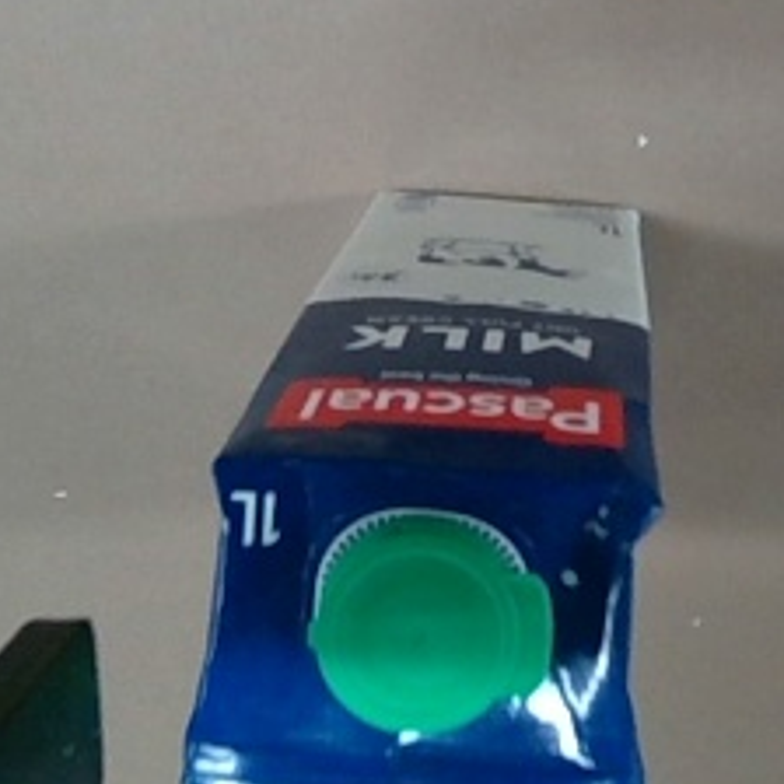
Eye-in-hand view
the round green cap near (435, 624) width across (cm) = 3.5
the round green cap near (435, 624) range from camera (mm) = 197
